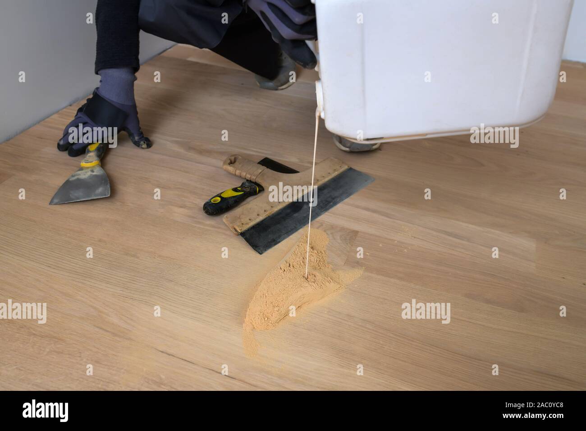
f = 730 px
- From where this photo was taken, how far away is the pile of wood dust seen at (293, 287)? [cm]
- The pile of wood dust seen at (293, 287) sits about 106.9 centimeters away.
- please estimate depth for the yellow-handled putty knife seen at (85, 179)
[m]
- Somewhere near 1.244 meters.
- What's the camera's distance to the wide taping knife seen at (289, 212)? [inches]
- It's about 47.0 inches away.
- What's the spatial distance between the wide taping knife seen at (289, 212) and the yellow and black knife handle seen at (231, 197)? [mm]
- My estimate is 99 millimeters.
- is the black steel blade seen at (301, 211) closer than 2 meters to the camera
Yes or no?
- Yes
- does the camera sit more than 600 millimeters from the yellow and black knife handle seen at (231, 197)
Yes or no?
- Yes
